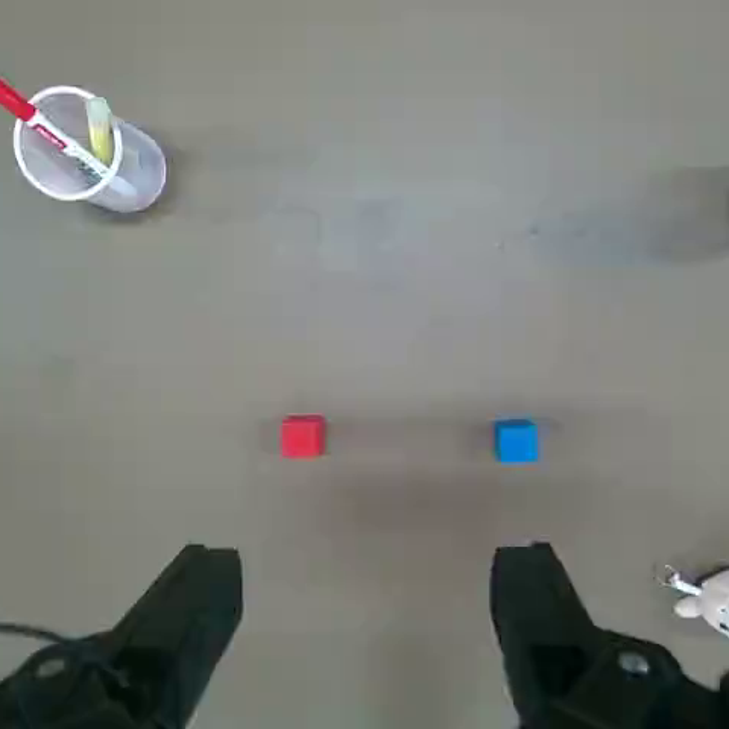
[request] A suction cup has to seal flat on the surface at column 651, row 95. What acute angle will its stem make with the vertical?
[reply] 0 degrees.
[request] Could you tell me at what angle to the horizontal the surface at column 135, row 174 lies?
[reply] 88 degrees.
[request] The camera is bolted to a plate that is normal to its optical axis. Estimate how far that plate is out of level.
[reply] 8 degrees.
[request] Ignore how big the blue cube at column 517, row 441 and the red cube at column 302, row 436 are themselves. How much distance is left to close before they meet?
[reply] 16.7 centimetres.
